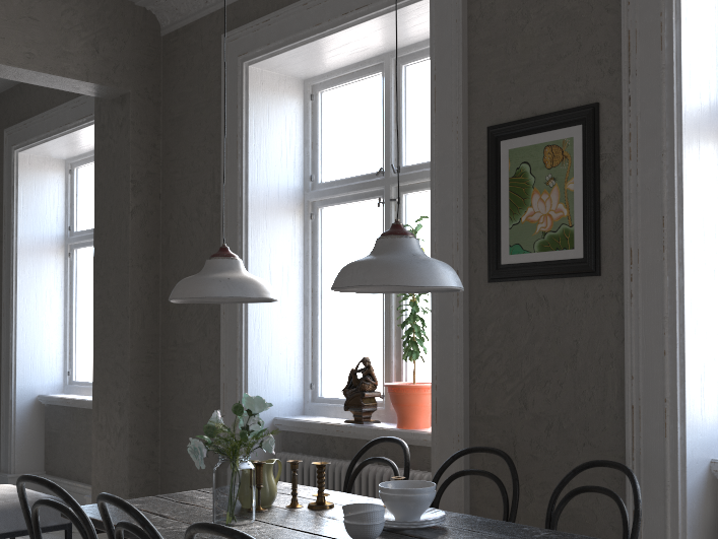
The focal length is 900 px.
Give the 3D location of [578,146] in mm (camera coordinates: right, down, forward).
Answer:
(792, -445, 3222)

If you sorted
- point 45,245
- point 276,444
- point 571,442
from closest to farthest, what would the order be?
point 571,442
point 276,444
point 45,245

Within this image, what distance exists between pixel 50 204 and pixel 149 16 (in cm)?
236

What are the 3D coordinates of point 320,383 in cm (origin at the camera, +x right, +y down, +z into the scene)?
(-21, 63, 497)

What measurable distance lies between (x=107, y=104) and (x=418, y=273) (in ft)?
12.5

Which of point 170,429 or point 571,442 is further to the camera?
point 170,429

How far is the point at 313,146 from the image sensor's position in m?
5.07

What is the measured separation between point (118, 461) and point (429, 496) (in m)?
3.12

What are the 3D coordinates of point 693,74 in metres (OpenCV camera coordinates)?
(1.12, -0.66, 2.98)

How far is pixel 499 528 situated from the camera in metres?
2.73

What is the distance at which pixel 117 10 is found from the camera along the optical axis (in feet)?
17.8

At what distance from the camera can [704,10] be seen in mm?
3056

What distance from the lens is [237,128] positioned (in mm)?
4868

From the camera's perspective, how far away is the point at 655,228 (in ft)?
9.65

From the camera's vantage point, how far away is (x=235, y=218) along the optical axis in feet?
15.9

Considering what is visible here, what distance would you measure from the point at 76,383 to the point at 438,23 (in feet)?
15.3

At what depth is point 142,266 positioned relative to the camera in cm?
540

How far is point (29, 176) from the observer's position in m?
7.24

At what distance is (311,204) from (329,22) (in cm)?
108

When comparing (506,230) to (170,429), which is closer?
(506,230)

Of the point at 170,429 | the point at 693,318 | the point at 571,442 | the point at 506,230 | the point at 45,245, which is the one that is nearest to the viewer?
the point at 693,318

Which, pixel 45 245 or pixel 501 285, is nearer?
pixel 501 285

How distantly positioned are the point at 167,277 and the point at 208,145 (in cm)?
84
